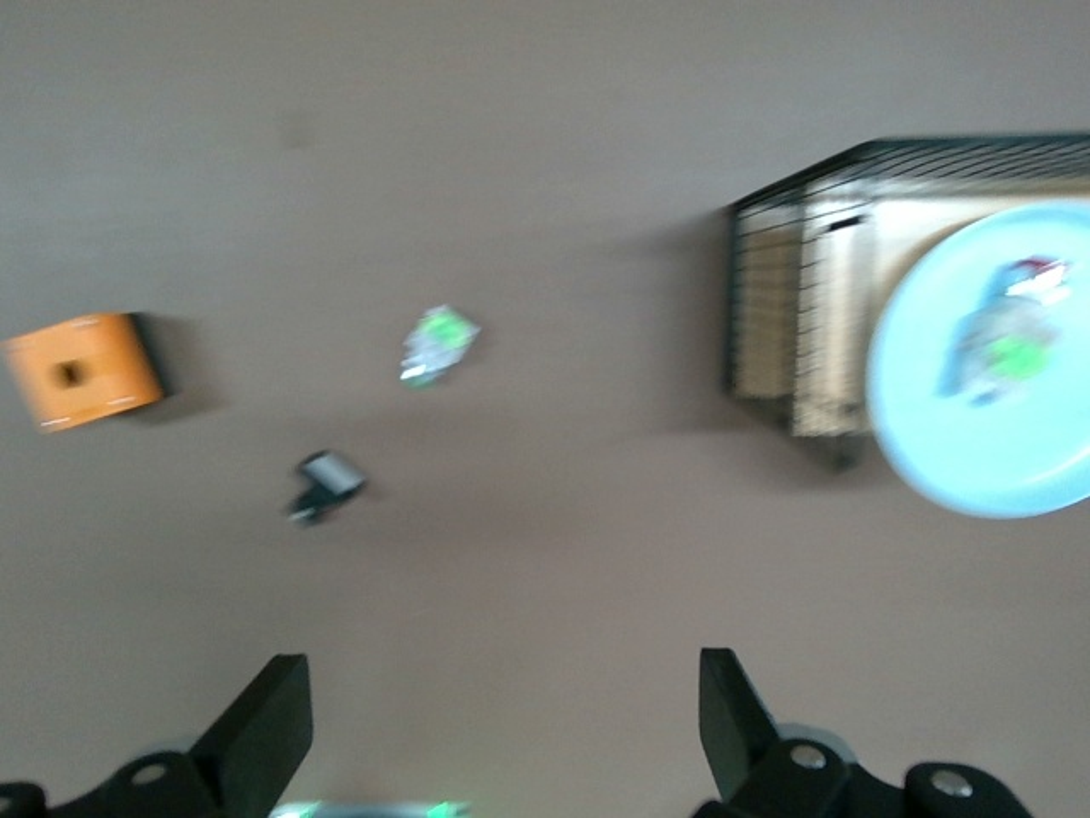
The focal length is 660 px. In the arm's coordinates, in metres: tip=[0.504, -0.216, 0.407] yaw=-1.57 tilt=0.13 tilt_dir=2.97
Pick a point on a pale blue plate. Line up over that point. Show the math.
Pale blue plate: at (956, 447)
Where the gripper would land: (548, 385)
Error right in the image ≈ 0.261 m
Error up in the image ≈ -0.018 m
Image right, in the arm's axes = (cos(yaw), sin(yaw)) = (cos(-1.57), sin(-1.57)) = (0.001, -1.000)
Image up, in the arm's axes = (-sin(yaw), cos(yaw)) = (1.000, 0.001)
Move = error right × image right + error up × image up = 0.261 × (0.001, -1.000) + (-0.018) × (1.000, 0.001) = (-0.018, -0.261) m
Target = tip + move = (0.504, -0.216) + (-0.018, -0.261) = (0.486, -0.477) m
Distance to move = √((-0.018)² + (-0.261)²) = 0.262 m
Lined up before the move (within 0.02 m)? 0.262 ≥ 0.02, so no
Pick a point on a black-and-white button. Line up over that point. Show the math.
Black-and-white button: at (326, 484)
Where the gripper would land: (548, 385)
Error right in the image ≈ -0.191 m
Error up in the image ≈ -0.077 m
Image right, in the arm's axes = (cos(yaw), sin(yaw)) = (cos(-1.57), sin(-1.57)) = (0.001, -1.000)
Image up, in the arm's axes = (-sin(yaw), cos(yaw)) = (1.000, 0.001)
Move = error right × image right + error up × image up = -0.191 × (0.001, -1.000) + (-0.077) × (1.000, 0.001) = (-0.077, 0.191) m
Target = tip + move = (0.504, -0.216) + (-0.077, 0.191) = (0.427, -0.025) m
Distance to move = √((-0.077)² + 0.191²) = 0.206 m
Lined up before the move (within 0.02 m)? 0.206 ≥ 0.02, so no
